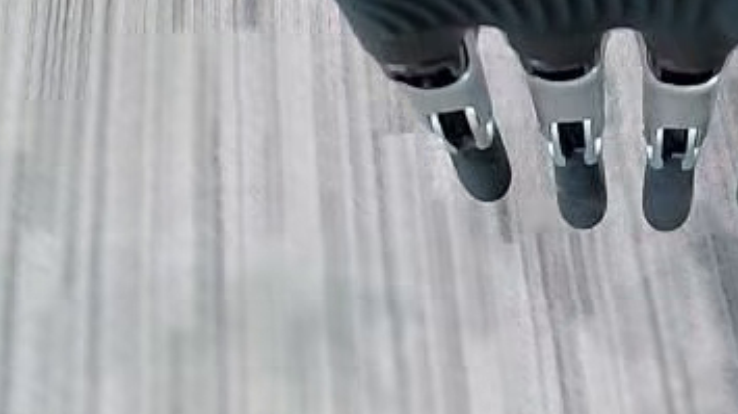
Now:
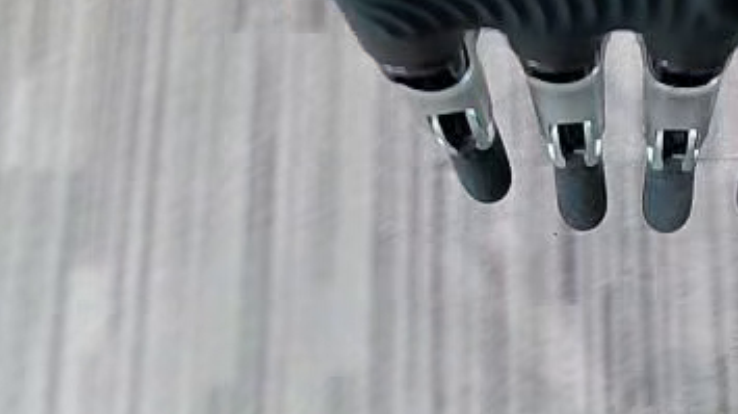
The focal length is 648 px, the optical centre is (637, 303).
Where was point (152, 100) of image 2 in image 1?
[97, 86]
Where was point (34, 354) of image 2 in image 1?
out of view
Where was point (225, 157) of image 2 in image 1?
[171, 130]
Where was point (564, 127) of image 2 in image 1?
on the gripper
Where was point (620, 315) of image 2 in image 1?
[547, 240]
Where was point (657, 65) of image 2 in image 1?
on the gripper
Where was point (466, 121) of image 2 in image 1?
on the gripper
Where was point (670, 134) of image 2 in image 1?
on the gripper
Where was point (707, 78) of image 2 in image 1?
on the gripper
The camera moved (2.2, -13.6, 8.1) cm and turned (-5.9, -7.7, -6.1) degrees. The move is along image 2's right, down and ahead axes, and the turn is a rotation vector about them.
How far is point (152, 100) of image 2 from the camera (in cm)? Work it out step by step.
In image 1: (97, 86)
Lens distortion: small
With the camera's turn undone = (97, 86) rotated by (5.9, 7.7, 6.1) degrees = (239, -16)
Disparity in y = -16 - 100 = -116 px
Pixels from centre = -16 - 303 = -319 px
Depth = (focal length · move down - pixels from centre · move ahead) / disparity = (648 · (-13.6) - (-319) · 8.1) / (-116) = (-8812.8 - (-2583.9)) / (-116) = -6228.9 / (-116) = 53.7 cm
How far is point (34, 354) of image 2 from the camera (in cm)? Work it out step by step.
In image 1: out of view, so can't triangulate
Depth by eye ≈ 50.3 cm
